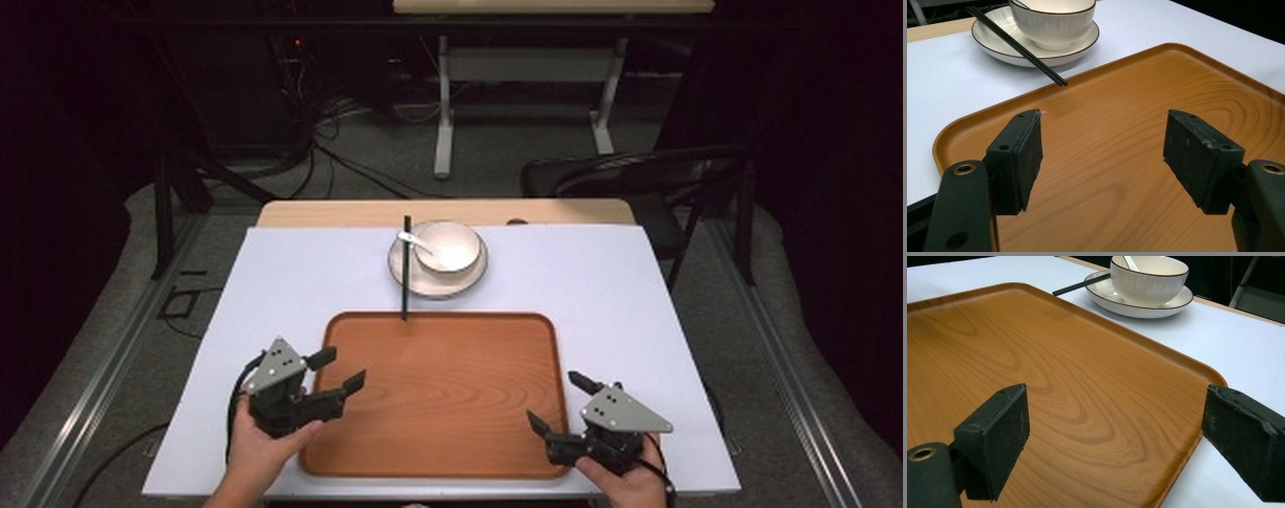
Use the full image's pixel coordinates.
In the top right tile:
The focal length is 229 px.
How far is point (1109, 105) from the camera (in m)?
0.26
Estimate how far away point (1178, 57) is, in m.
0.36
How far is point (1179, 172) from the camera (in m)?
0.09
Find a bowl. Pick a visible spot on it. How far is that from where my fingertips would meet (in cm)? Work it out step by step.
Where the fingertips would meet: pixel (1109, 130), depth ≈ 11.2 cm
Bowl: pixel (1052, 21), depth ≈ 27.1 cm
Ahead = object depth − fingertip depth = 27.1 − 11.2 = 15.9 cm
Right of the fingertips ≈ -5.3 cm
Down from the fingertips ≈ -12.7 cm
Total distance = √(ahead² + right² + down²) = √(15.9² + (-5.3)² + (-12.7)²) = 21.0 cm
